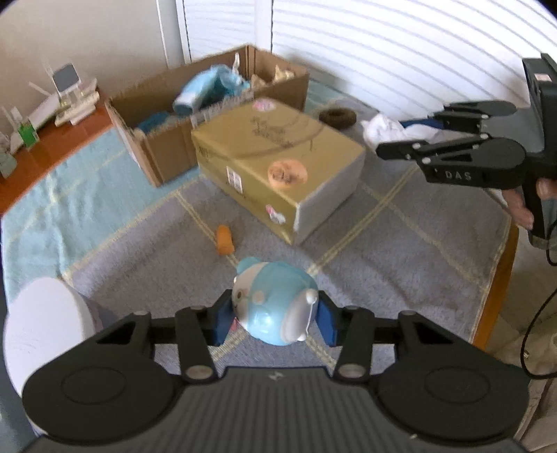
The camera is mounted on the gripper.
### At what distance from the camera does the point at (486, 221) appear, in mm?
236

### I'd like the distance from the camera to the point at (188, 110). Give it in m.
0.270

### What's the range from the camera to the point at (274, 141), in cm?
20.3

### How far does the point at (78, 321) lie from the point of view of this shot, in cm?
11.6

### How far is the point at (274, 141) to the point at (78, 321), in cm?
19.4

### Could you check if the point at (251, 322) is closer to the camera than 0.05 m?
no

